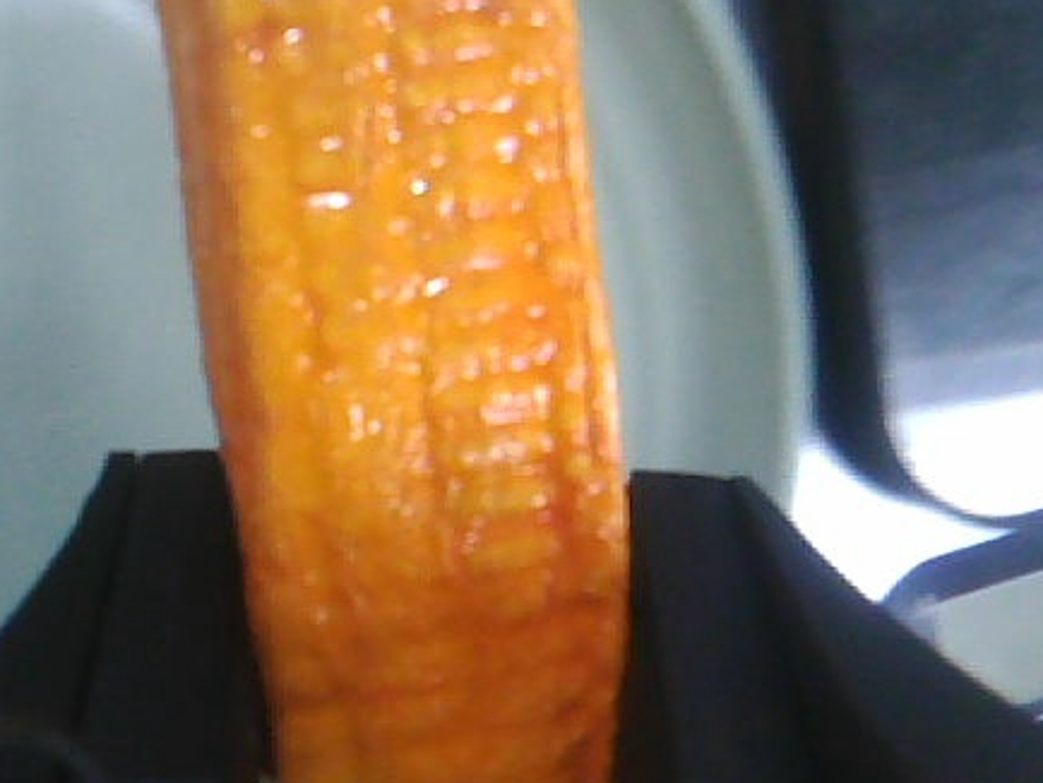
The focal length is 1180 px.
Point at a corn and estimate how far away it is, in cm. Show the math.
Location: (368, 10)
Endpoints: (206, 340), (602, 290)
Span in the image = √((602 - 206)² + (340 - 290)²) = 399 px
Actual span ≈ 3.1 cm
Distance = focal length · actual span / span in the image = 1180 · 3.1 / 399 = 9.2 cm
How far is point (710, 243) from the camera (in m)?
0.166
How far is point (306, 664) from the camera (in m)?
0.088
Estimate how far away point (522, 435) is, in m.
0.089
